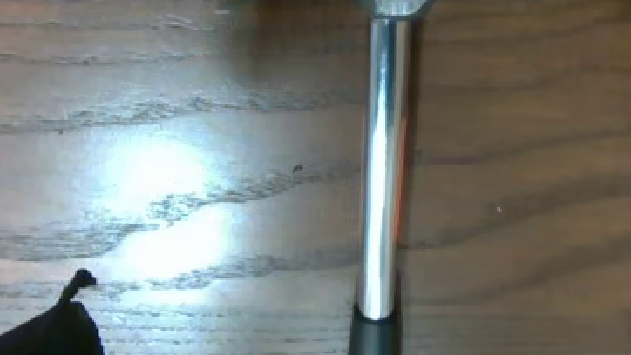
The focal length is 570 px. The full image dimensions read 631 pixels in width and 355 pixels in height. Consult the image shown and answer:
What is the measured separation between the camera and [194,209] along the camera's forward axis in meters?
0.152

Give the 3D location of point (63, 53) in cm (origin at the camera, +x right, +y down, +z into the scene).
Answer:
(-5.8, -2.9, 13.4)

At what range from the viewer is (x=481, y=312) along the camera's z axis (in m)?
0.162

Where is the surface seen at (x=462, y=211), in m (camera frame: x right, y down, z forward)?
(0.039, 0.009, 0.147)

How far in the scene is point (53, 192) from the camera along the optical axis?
0.152 m

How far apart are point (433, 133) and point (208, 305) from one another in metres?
0.081

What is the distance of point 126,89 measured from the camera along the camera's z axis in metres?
0.137

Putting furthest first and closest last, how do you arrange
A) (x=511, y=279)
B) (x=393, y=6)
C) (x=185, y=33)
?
(x=511, y=279), (x=185, y=33), (x=393, y=6)

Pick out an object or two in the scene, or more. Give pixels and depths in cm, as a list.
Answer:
- hammer (384, 129): 13.3 cm

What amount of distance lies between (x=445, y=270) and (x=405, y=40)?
0.067 m

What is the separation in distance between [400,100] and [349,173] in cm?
2.5

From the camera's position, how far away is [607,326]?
162 millimetres

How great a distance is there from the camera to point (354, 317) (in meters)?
0.162

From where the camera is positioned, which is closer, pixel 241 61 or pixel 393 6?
pixel 393 6

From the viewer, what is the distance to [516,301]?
16.0 centimetres

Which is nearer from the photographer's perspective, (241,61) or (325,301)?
(241,61)

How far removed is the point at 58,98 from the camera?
5.48 inches
